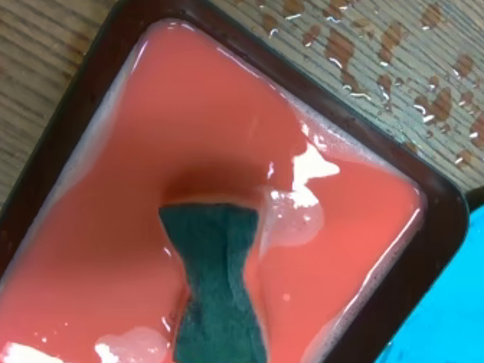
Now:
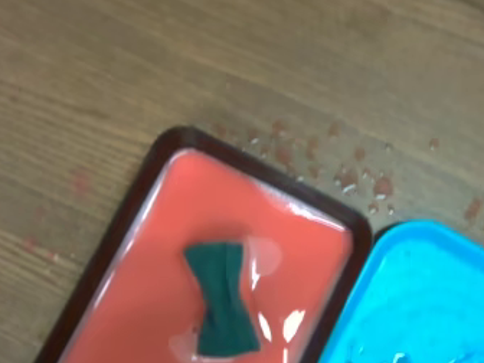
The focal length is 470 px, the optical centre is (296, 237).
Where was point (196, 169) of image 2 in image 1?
[189, 58]
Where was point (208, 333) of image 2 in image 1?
[193, 338]
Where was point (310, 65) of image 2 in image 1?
out of view
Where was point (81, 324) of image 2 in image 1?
out of view
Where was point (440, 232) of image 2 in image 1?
out of view
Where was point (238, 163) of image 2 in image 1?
[264, 60]
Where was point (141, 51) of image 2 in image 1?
out of view
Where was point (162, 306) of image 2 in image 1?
[123, 277]
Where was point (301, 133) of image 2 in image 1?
[377, 12]
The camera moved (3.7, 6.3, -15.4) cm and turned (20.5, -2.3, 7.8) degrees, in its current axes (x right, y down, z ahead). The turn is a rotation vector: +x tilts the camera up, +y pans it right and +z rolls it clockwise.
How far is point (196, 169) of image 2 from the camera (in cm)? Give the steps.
In image 1: (189, 58)
Lens distortion: small
With the camera's turn undone = (189, 58) rotated by (-20.5, 2.3, -7.8) degrees = (204, 248)
Parallax in y = 248 - 169 = 79 px
Pixels from centre = 248 - 237 = 11 px
Depth = (focal length * move down - pixels from centre * move ahead) / parallax = (470 * 6.3 - 11 * (-15.4)) / 79 = (2961 - (-169.4)) / 79 = 3130.4 / 79 = 39.6 cm
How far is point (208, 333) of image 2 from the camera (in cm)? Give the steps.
In image 1: (193, 338)
Lens distortion: small
With the camera's turn undone = (193, 338) rotated by (-20.5, 2.3, -7.8) degrees = (227, 551)
Parallax in y = 551 - 333 = 218 px
Pixels from centre = 551 - 237 = 314 px
Depth = (focal length * move down - pixels from centre * move ahead) / parallax = (470 * 6.3 - 314 * (-15.4)) / 218 = (2961 - (-4835.6)) / 218 = 7796.6 / 218 = 35.8 cm
